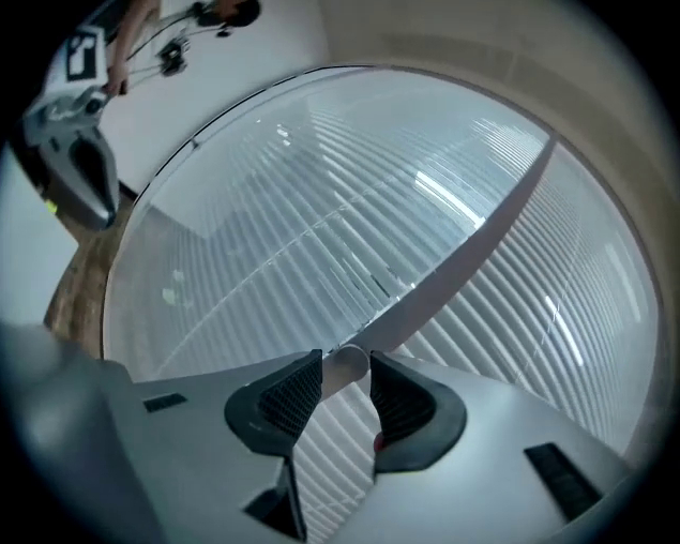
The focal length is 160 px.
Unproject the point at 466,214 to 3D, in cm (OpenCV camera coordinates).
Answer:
(17.2, -7.8, 18.0)

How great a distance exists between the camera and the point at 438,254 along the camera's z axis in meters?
0.171

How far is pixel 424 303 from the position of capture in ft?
0.453

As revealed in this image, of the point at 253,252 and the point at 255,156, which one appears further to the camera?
the point at 255,156

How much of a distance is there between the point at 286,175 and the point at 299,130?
0.198 m

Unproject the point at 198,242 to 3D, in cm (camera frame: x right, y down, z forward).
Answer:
(-29.0, -6.0, 26.7)

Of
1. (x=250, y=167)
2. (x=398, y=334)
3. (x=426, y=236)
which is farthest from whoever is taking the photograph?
(x=250, y=167)

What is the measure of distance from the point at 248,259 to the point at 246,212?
0.343ft

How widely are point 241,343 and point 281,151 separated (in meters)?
0.401

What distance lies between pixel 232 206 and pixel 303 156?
0.177 meters

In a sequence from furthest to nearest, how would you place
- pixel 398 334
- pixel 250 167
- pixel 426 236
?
pixel 250 167
pixel 426 236
pixel 398 334

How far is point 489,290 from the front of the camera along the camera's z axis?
0.142 meters

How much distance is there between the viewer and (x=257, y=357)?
0.173m

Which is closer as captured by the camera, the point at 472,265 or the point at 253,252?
the point at 472,265

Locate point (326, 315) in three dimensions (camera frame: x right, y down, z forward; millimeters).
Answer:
(-15, 48, 176)

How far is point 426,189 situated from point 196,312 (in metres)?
0.413

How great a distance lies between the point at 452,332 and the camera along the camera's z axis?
0.455ft

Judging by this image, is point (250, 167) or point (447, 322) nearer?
point (447, 322)

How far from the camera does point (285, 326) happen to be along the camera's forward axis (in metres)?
0.181

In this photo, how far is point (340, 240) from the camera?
205 mm

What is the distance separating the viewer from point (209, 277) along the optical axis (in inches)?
9.08

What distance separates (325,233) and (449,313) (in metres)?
0.176

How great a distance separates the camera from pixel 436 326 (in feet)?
0.470
